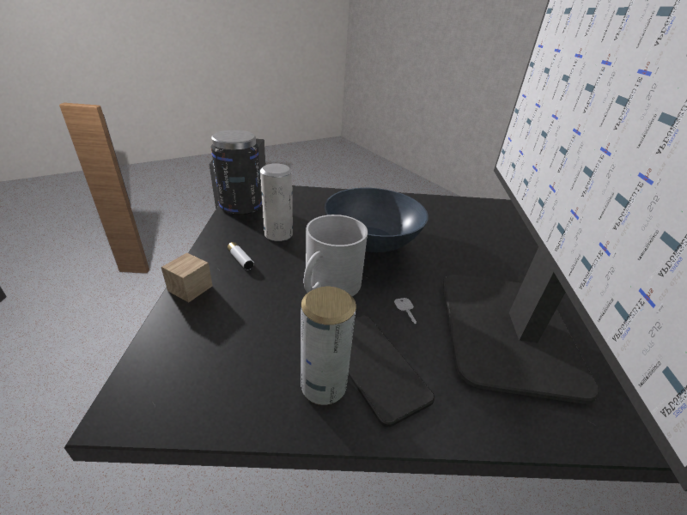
* **the bowl near (380, 215) camera range:** 741 mm.
* **camera depth of the can near (326, 343):** 342 mm.
* **foreground pick, the battery near (240, 256) vs pixel (331, 342):** Pixel (331, 342).
* **pixel (318, 268) depth beyond pixel (614, 316):** 222 mm.
* **measured depth of pixel (582, 264):** 353 mm.
* **closer to viewer pixel (486, 346) vs pixel (379, 224):** Pixel (486, 346).
* **pixel (211, 250) camera range:** 634 mm.
* **dist the can near (326, 343) to the bowl near (380, 215):** 443 mm.
